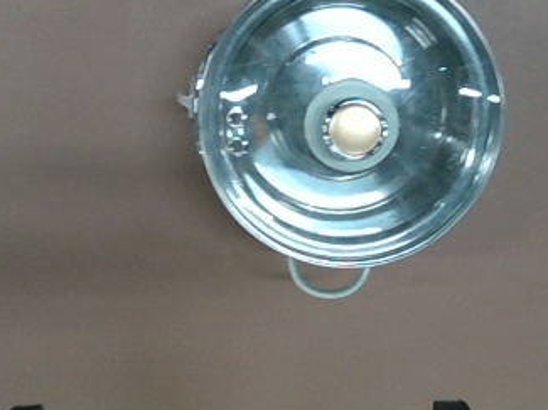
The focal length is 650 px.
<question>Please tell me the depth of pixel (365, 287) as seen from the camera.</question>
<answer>0.681 m.</answer>
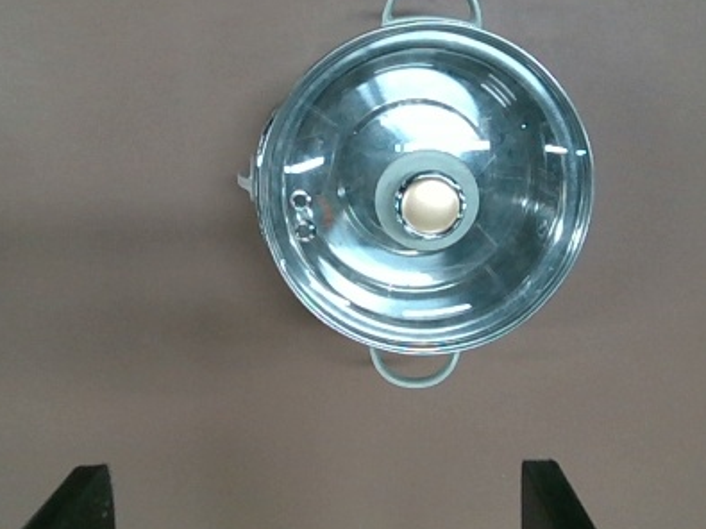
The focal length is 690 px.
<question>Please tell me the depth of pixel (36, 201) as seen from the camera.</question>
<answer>0.638 m.</answer>
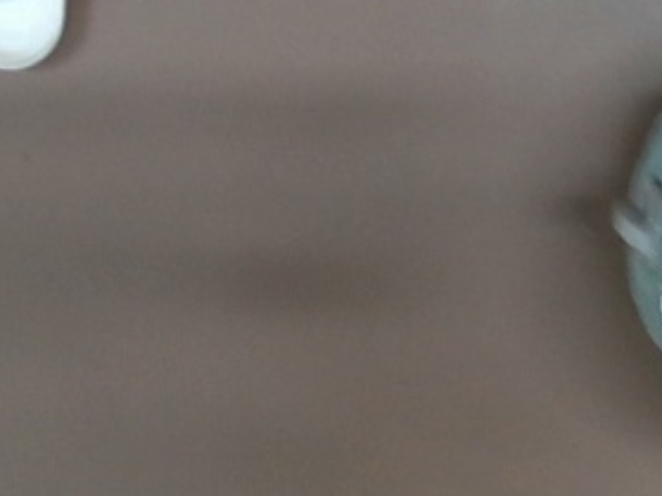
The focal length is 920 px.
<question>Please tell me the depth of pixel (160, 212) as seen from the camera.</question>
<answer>0.538 m.</answer>
